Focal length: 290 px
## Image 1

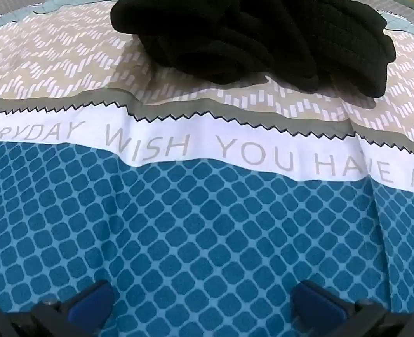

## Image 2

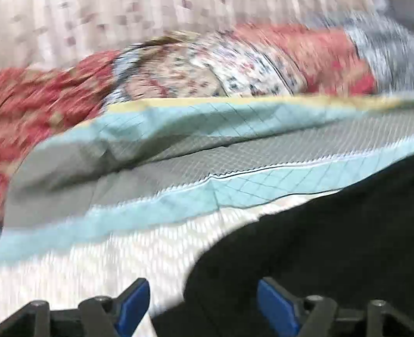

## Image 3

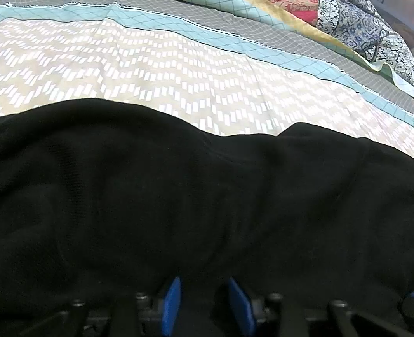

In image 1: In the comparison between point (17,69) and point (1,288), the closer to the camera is point (1,288).
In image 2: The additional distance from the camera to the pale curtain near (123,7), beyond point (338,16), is 17.1 centimeters.
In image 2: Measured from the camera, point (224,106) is 55.9 centimeters away.
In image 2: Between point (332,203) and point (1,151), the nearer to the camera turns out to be point (332,203).
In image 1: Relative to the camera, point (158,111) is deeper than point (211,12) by 2.9 centimeters.
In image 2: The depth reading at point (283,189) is 41.5 centimeters.
